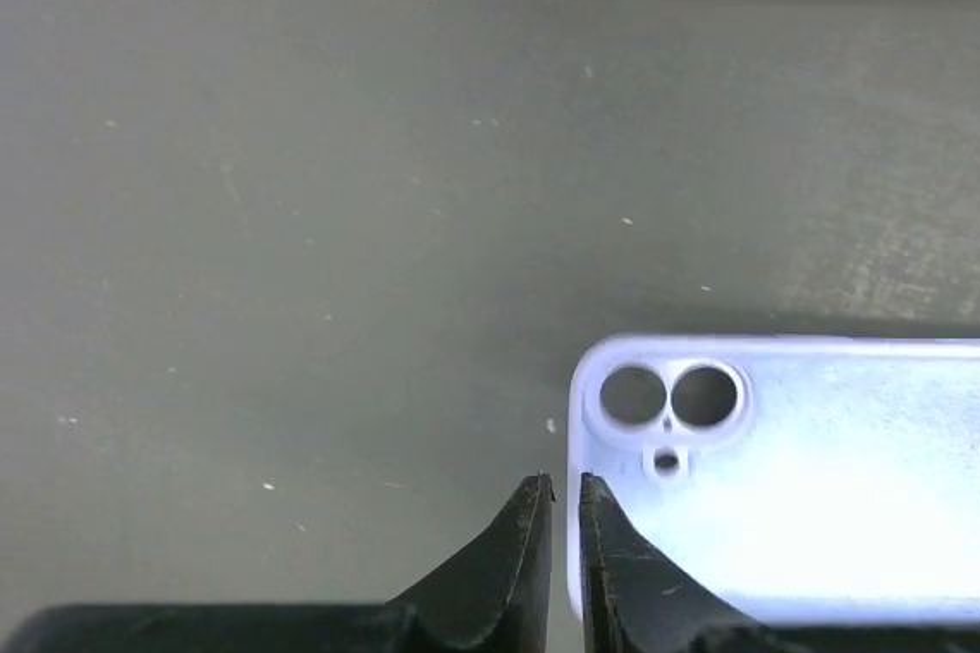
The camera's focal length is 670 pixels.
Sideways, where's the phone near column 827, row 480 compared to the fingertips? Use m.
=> Best guess: 0.073 m right.
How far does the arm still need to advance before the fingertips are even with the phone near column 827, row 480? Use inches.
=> 0.9 in from the fingertips.
